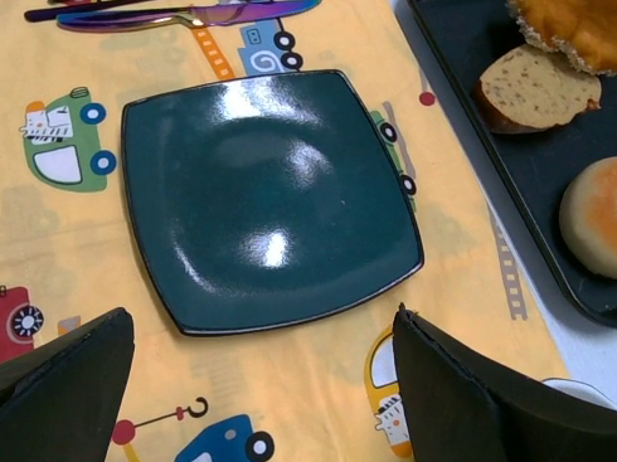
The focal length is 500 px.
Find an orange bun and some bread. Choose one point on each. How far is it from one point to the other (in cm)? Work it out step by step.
Orange bun: pixel (598, 3), depth ≈ 36.7 cm
Bread: pixel (538, 87), depth ≈ 39.7 cm
Gap across the image ≈ 6.1 cm
Depth gap = 39.7 − 36.7 = 3.0 cm
Distance = √(gap across the image² + depth gap²) = √(6.1² + 3.0²) = 6.8 cm
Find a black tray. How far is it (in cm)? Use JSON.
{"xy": [509, 178], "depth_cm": 36.7}
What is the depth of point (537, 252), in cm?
37.0
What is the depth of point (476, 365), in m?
0.10
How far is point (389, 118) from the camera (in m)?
0.39
